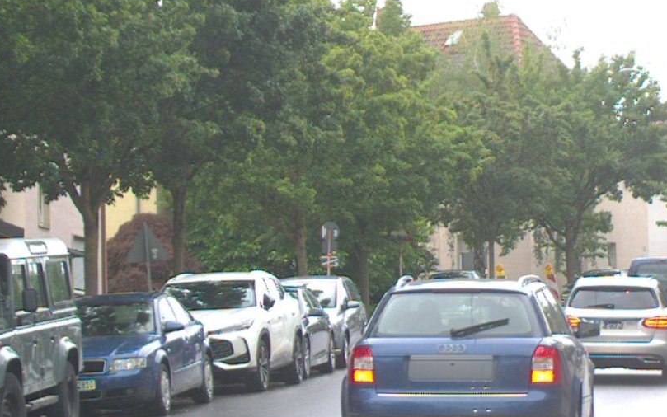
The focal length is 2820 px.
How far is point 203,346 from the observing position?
3330cm

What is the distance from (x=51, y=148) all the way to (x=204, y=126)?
580 centimetres

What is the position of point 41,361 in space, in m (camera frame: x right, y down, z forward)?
(-2.63, 1.37, 25.45)

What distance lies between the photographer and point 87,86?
3498 cm

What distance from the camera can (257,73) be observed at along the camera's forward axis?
140 feet

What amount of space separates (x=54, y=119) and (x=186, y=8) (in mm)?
5234

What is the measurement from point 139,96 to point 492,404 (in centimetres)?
1665

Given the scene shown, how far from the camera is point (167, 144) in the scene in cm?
4274

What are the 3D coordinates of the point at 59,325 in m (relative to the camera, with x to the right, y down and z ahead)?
(-2.59, 1.10, 26.70)

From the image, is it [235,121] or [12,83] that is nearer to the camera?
[12,83]

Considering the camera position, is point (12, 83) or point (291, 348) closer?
point (12, 83)

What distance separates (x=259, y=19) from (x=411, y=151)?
21.5 m

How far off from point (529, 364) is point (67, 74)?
14769 mm

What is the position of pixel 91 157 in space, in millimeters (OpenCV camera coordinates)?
(-3695, -761, 43043)

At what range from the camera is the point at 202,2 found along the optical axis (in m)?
37.0

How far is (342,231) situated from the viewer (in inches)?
2670

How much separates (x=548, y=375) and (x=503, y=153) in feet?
168

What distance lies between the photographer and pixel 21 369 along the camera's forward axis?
2466cm

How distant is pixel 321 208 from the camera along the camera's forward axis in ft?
208

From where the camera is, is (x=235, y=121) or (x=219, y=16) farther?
(x=235, y=121)

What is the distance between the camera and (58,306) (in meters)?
25.9

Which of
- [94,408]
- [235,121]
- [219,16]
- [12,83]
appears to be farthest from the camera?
[235,121]

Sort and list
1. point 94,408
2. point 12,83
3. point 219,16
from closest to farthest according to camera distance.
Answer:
1. point 94,408
2. point 12,83
3. point 219,16
